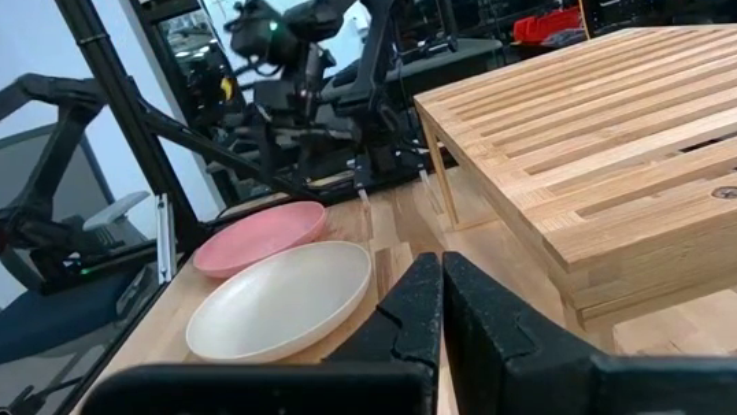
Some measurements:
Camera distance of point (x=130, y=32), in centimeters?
346.0 cm
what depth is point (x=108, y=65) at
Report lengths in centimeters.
68.3 cm
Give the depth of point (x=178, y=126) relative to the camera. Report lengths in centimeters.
74.5 cm
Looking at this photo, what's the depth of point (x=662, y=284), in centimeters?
13.2 cm
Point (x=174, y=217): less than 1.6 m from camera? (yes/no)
Yes
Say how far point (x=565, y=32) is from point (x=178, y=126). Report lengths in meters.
2.336 m
